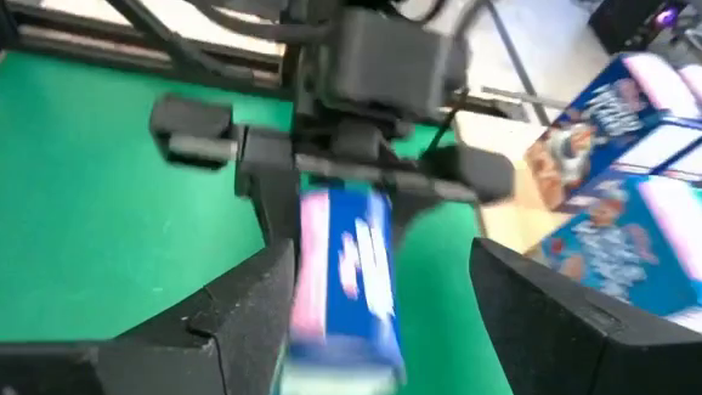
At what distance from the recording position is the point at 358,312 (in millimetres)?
132

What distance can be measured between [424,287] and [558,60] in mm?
2727

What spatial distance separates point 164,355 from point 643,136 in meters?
0.33

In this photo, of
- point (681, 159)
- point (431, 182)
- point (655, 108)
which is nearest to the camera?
point (431, 182)

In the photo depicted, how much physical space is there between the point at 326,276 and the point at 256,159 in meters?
0.07

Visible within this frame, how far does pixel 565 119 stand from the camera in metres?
0.34

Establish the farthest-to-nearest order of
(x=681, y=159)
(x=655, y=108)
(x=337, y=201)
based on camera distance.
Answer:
(x=681, y=159) > (x=655, y=108) > (x=337, y=201)

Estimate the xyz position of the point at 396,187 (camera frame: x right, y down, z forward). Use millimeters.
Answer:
(22, -5, 190)

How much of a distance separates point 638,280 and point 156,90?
0.53 meters

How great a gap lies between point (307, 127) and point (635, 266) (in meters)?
0.18

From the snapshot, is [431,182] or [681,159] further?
[681,159]

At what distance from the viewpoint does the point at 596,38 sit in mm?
2995

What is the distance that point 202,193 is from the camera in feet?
1.43

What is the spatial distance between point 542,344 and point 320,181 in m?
0.13

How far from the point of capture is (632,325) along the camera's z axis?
61 mm

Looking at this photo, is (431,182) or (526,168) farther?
(526,168)

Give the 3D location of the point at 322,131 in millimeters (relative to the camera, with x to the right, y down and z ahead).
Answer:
(-14, -32, 194)

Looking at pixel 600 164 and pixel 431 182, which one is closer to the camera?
pixel 431 182

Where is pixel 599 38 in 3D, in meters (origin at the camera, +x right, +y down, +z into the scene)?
(1.933, -1.237, 2.996)

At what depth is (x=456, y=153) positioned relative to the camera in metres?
0.20

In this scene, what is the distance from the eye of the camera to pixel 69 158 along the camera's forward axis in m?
0.42

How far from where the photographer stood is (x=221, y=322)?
63mm

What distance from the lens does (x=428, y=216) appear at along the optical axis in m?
0.50
